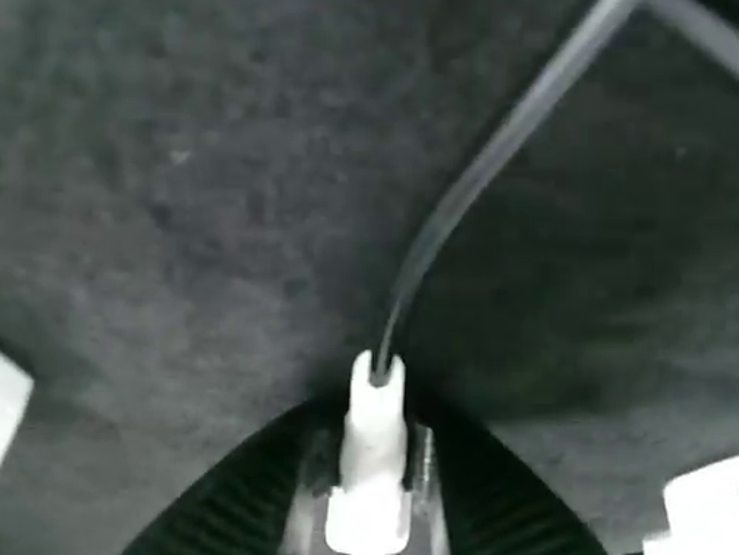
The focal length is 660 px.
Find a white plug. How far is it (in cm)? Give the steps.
Pixel: (371, 488)
Edge pixels: (340, 452), (407, 458)
Size in pixels = √((407 − 340)² + (458 − 452)²) = 67 px
Actual size ≈ 1.2 cm
Distance = focal length × actual size ÷ size in pixels = 660 × 1.2 ÷ 67 = 11.8 cm
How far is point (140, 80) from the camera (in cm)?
6.5
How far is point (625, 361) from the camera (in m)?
0.103
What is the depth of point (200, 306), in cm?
9.5
